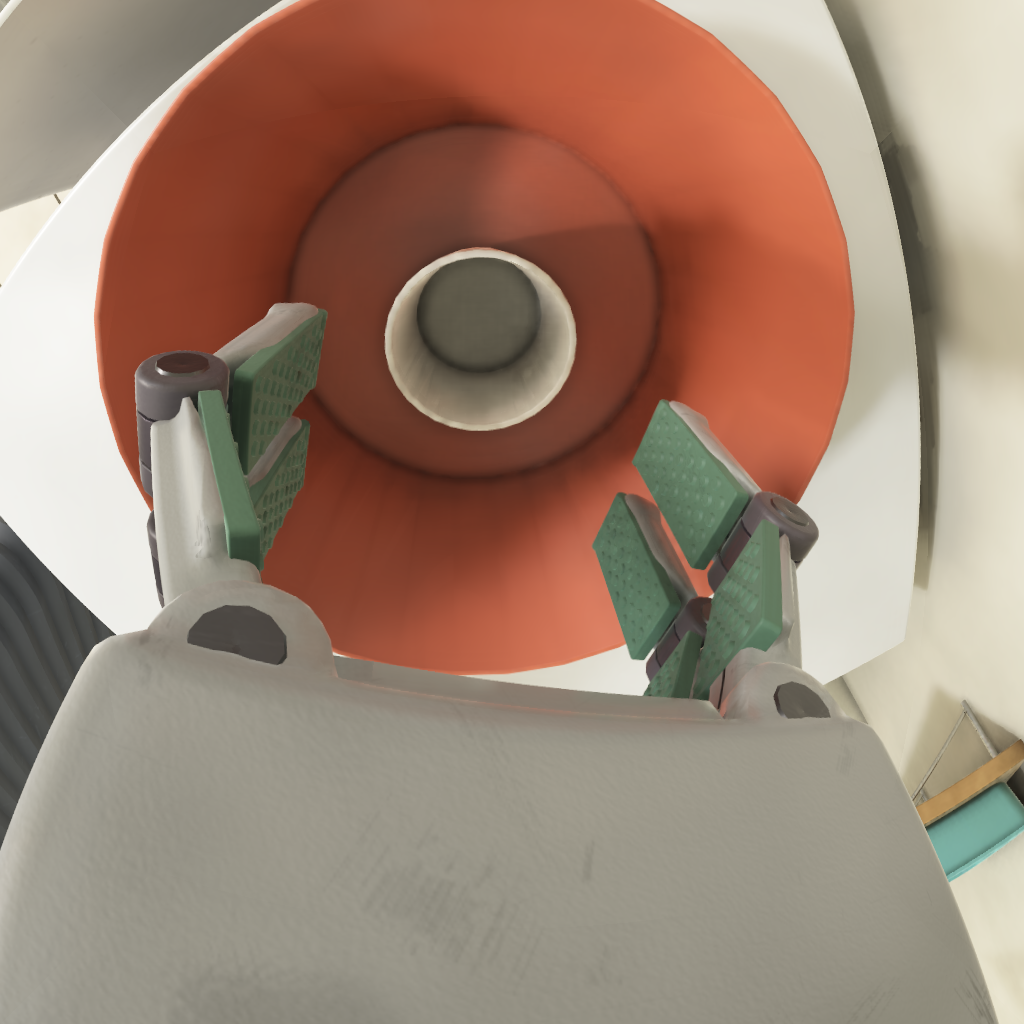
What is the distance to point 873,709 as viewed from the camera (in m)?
0.757

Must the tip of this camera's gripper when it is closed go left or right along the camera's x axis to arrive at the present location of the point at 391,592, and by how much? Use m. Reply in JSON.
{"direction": "left", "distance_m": 0.041}

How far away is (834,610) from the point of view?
354 millimetres

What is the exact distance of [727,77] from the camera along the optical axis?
0.093 m

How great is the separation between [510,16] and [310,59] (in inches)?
2.10

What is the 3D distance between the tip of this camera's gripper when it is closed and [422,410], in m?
0.066

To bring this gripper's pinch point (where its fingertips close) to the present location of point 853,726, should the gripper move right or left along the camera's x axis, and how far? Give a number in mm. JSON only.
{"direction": "right", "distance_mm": 46}

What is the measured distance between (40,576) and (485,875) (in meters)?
0.755

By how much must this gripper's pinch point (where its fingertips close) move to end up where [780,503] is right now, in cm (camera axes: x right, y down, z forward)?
(6.2, 1.1, -3.2)

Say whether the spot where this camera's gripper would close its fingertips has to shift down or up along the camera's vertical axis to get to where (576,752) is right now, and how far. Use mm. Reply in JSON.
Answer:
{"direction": "down", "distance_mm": 31}

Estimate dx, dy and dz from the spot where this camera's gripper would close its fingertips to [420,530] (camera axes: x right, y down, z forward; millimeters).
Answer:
(-32, 21, 108)

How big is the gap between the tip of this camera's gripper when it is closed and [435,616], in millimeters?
103

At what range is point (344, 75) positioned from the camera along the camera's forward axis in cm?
11.1

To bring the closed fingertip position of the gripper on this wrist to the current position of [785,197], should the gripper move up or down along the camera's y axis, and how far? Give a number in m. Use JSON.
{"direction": "up", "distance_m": 0.077}

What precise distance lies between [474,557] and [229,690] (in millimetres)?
201

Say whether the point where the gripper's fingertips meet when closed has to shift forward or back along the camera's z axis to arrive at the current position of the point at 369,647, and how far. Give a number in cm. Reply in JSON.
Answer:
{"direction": "forward", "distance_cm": 6.6}

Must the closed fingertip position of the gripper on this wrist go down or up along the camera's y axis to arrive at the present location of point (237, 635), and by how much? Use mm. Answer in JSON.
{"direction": "down", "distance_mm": 23}

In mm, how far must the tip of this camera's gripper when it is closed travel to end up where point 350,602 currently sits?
104

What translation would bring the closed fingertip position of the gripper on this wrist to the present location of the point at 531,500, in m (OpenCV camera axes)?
(0.018, 0.008, 0.121)

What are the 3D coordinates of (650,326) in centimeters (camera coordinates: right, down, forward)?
(6.2, -8.3, 22.2)
